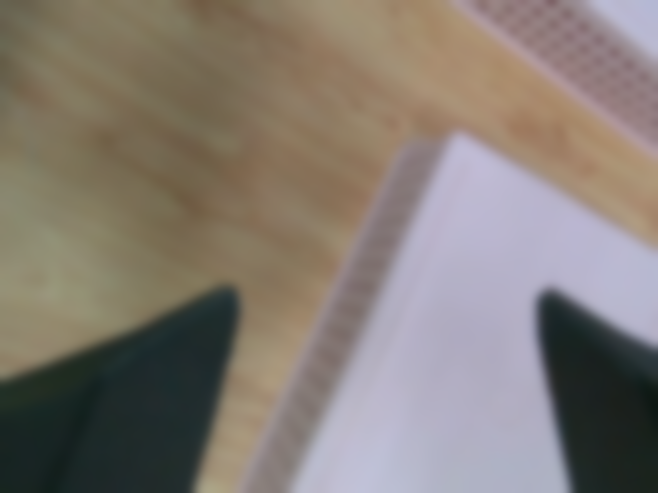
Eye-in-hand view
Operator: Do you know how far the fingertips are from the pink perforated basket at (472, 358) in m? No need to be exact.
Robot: around 0.18 m
